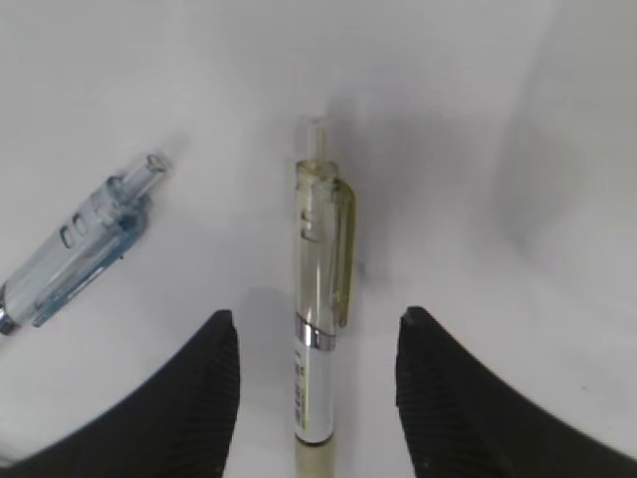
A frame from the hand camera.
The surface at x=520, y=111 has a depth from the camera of 12.4 cm.
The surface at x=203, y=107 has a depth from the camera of 12.3 cm.
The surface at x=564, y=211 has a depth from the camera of 13.4 cm.
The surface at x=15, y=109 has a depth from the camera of 12.2 cm.
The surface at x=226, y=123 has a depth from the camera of 12.4 cm.
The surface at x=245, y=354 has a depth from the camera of 14.8 cm.
